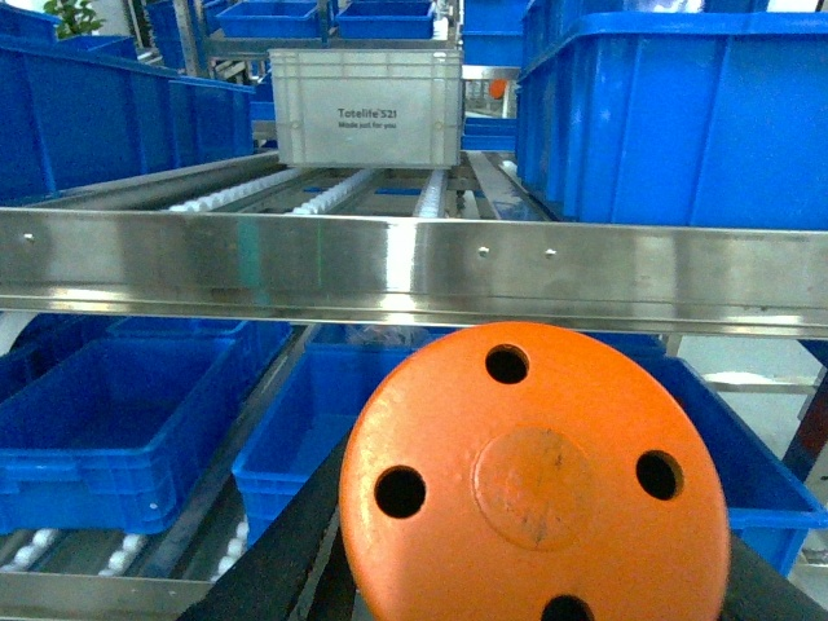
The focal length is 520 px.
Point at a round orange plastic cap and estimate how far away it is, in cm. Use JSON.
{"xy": [531, 481], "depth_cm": 6.7}
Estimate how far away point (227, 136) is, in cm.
116.2
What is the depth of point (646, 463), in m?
0.069
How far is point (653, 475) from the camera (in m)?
0.070
